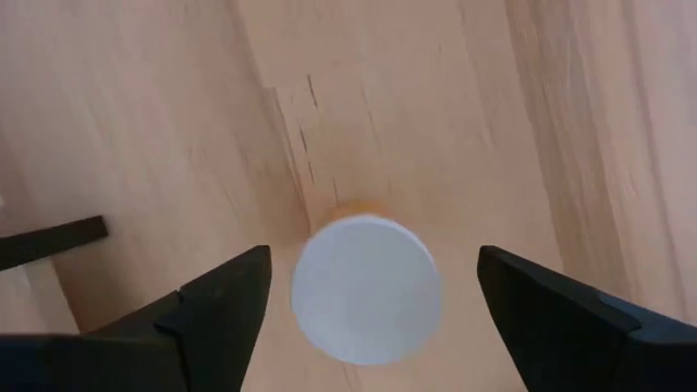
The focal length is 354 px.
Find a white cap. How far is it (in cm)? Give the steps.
Location: (367, 287)
Opposite edges: (308, 240), (423, 342)
Apparent span = √((423 - 308)² + (342 - 240)²) = 154 px
Physical span ≈ 4.5 cm
Distance from the camera = focal length × physical span / apparent span = 354 × 4.5 / 154 = 10.3 cm
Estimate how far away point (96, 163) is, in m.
0.165
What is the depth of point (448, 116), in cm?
16.0
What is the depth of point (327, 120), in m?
0.161
